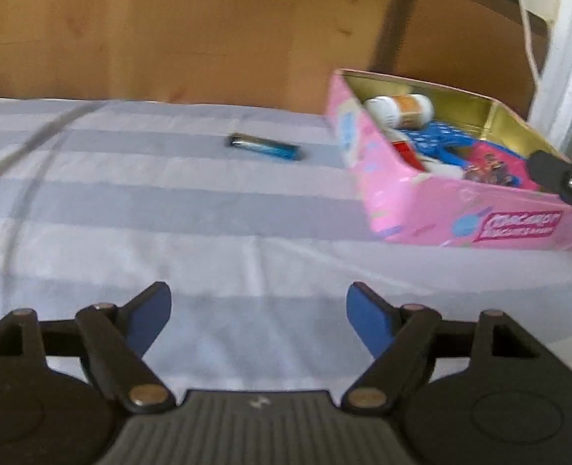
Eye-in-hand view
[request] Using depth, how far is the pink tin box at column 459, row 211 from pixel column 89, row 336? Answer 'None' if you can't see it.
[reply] 10.8 inches
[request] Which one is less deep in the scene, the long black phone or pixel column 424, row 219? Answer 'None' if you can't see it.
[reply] None
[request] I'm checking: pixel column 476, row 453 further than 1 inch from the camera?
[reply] Yes
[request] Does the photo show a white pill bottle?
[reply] Yes
